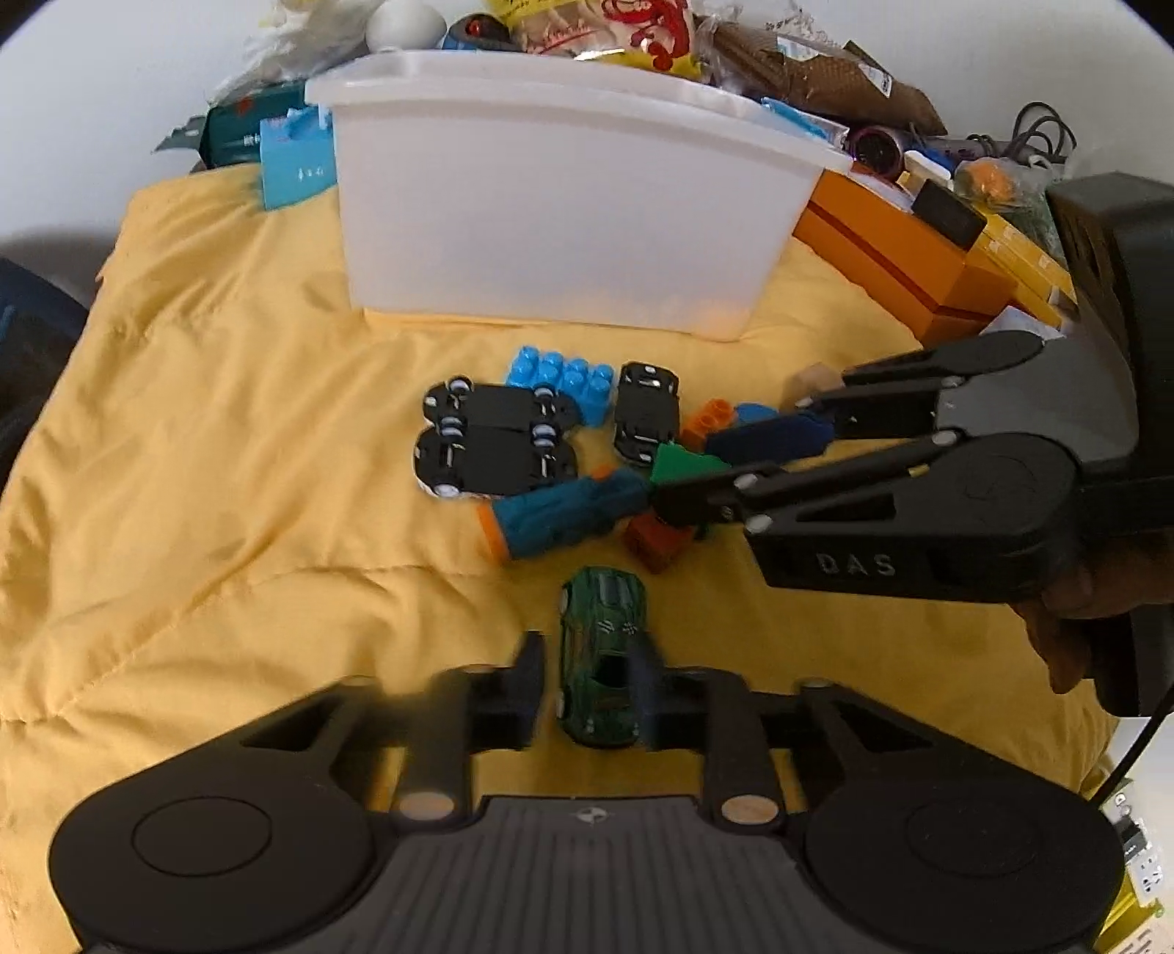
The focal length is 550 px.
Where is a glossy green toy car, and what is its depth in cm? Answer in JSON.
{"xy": [602, 661], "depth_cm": 14.8}
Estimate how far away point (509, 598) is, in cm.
19.5
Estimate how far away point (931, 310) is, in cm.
37.2
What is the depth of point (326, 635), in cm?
16.9
